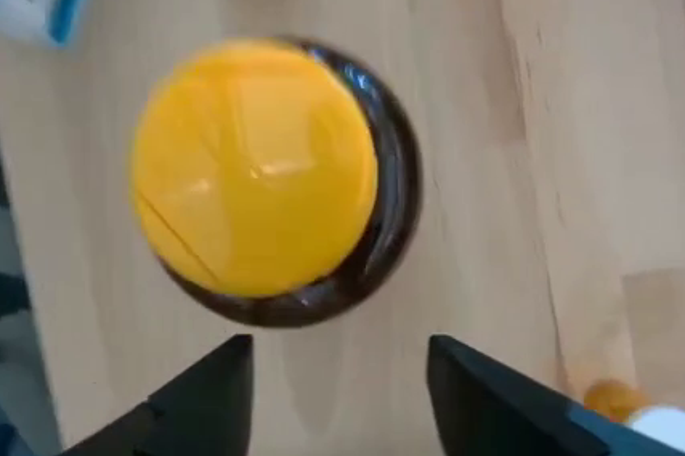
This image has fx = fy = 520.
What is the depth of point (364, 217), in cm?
9.4
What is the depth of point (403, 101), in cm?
36.2
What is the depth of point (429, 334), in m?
0.37
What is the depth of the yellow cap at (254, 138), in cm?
9.5
